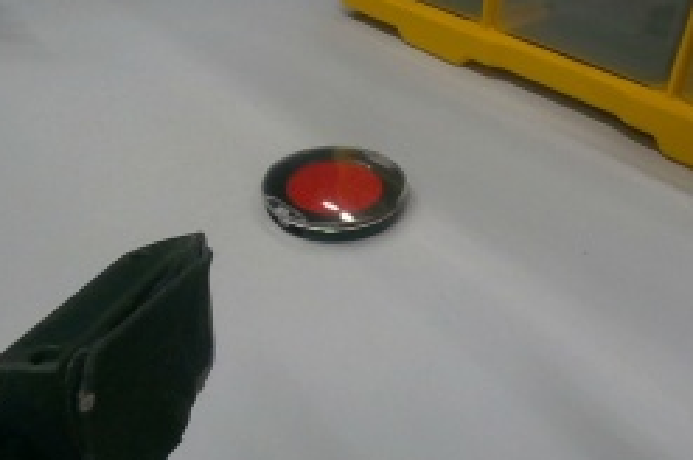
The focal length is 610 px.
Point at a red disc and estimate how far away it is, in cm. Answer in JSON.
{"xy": [335, 186], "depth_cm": 25.8}
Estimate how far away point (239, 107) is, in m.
0.328
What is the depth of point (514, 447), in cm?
17.2
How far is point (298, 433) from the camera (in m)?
0.173
